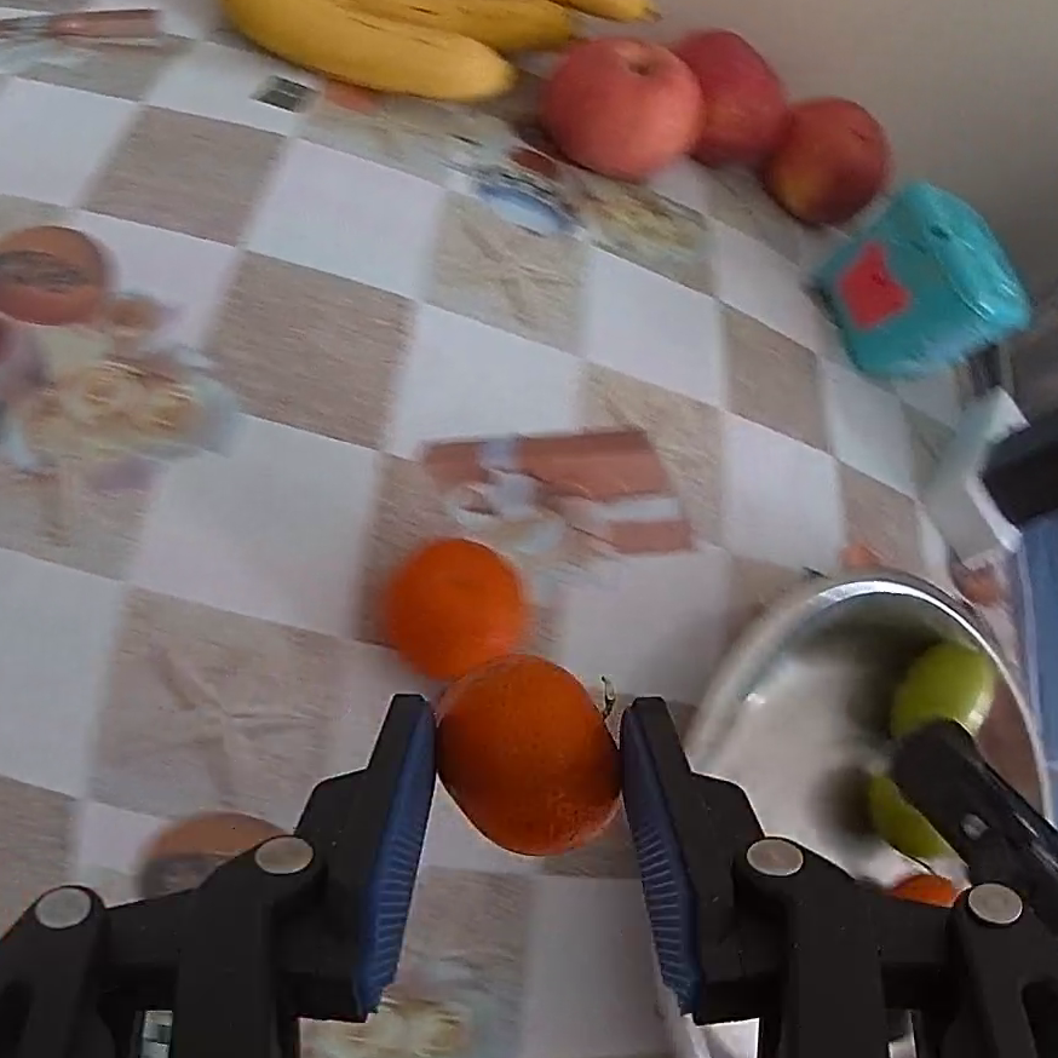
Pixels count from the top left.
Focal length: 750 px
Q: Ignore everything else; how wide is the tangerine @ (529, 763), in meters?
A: My estimate is 0.028 m.
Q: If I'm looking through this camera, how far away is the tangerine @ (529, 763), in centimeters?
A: Looks like 11.0 cm.
